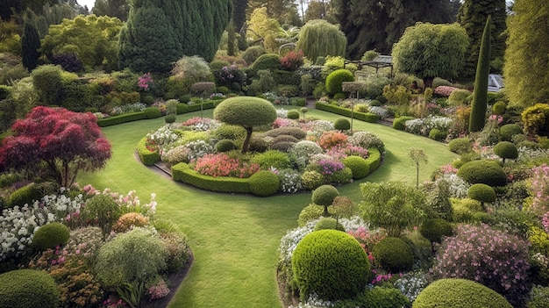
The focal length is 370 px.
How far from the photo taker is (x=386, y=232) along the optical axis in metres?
8.88

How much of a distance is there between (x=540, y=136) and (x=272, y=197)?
37.6ft

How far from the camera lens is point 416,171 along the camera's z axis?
14672 mm

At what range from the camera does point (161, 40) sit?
1135 inches

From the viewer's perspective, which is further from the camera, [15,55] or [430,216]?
[15,55]

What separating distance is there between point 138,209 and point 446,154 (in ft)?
42.9

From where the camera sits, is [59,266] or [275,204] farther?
[275,204]

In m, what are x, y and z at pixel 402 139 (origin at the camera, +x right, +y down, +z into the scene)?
(6.55, -0.72, 19.14)

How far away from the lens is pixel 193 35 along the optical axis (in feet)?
103

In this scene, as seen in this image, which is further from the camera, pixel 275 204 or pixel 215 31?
pixel 215 31

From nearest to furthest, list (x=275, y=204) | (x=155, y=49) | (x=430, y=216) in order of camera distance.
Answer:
(x=430, y=216)
(x=275, y=204)
(x=155, y=49)

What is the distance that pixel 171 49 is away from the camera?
29344mm

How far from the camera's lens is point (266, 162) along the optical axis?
13.8 m

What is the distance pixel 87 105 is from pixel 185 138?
11199 mm

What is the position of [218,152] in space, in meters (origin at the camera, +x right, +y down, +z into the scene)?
(-2.27, -0.07, 15.23)

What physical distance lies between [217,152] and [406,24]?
32.9m

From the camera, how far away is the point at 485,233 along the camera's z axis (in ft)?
24.9

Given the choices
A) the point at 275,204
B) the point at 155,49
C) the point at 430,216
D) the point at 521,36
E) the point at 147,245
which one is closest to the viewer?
the point at 147,245

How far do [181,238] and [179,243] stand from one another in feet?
0.81

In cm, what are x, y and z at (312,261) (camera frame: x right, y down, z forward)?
(72, 203, 707)

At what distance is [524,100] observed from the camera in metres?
16.1

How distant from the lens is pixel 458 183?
11664 millimetres

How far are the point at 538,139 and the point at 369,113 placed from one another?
981 centimetres
